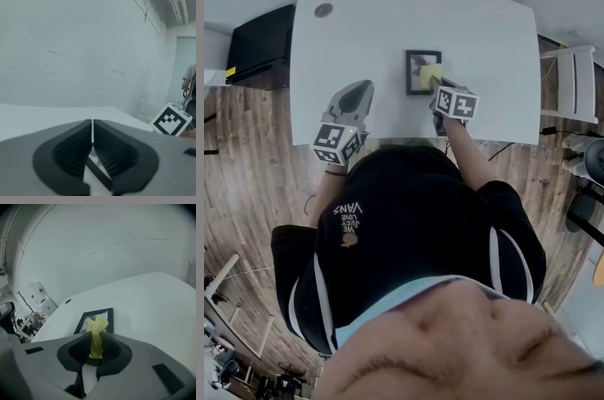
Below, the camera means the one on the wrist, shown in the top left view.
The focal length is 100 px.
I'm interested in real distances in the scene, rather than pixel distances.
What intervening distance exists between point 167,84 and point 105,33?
208.6cm

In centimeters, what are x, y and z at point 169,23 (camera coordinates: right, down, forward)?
(194.3, -182.8, 193.9)

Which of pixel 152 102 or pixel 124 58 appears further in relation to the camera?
pixel 152 102

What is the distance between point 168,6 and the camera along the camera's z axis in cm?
180.3

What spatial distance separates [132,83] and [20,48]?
138.4cm

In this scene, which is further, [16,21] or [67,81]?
[67,81]

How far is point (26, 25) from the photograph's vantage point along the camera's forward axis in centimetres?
47.5

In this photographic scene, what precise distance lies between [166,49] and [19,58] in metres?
2.896

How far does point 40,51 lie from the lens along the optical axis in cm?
60.2

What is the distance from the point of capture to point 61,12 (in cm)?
56.8

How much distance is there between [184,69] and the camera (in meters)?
1.941

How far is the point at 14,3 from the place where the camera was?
0.354 metres

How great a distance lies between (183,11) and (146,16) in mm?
1230

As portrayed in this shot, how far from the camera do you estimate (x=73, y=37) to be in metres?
0.709

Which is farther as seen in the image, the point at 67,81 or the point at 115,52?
the point at 115,52

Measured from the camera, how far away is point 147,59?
1590 millimetres

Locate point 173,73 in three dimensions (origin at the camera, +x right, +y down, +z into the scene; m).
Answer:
(1.797, -0.489, 2.116)

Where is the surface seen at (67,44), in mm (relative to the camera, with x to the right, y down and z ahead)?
(-242, -410, 700)

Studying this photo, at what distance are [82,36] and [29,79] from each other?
1.805 feet

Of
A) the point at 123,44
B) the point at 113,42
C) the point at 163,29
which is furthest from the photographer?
the point at 163,29

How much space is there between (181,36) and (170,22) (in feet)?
1.618

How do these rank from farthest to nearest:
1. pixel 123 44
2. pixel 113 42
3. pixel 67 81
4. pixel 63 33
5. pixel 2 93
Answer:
pixel 123 44
pixel 113 42
pixel 67 81
pixel 63 33
pixel 2 93

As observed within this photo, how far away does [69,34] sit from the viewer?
2.231 feet
